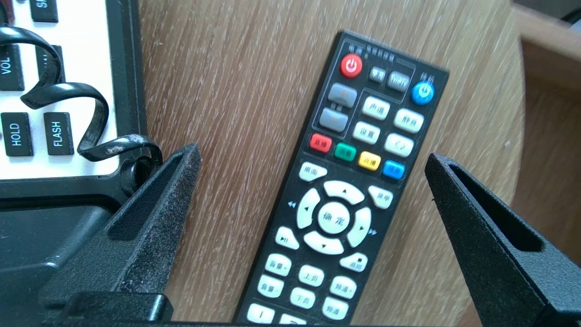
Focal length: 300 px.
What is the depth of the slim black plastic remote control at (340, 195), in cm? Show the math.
Real size: about 5.3 cm
Endpoints: (285, 174), (393, 215)
Apparent size = sqrt((393 - 285)^2 + (215 - 174)^2) = 116 px
Depth = focal length * real size / apparent size = 300 * 5.3 / 116 = 13.7 cm
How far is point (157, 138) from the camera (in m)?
0.141
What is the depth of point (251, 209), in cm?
14.6
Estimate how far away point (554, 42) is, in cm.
17.1
